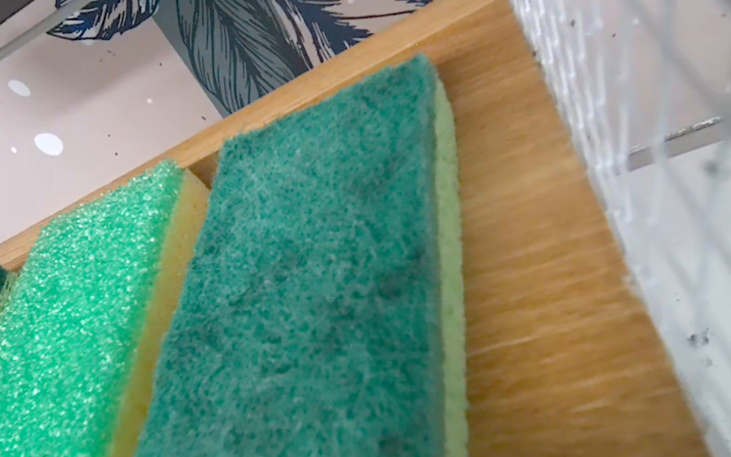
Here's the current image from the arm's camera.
camera to point (x=536, y=306) distance pls
In cm, please. Number only.
=> 11.5
camera to point (x=203, y=46) distance pls
In cm, please. Number only.
=> 41.9
camera to point (x=50, y=370) distance pls
In cm, please. Number only.
=> 14.4
camera to point (x=396, y=218) distance pls
In cm, please. Number only.
=> 12.2
camera to point (x=431, y=411) distance pls
In cm, please. Number only.
=> 9.4
camera to point (x=525, y=368) distance pls
In cm, please. Number only.
=> 10.8
What's the depth to point (x=445, y=360) (cm)? Number only.
=> 10.3
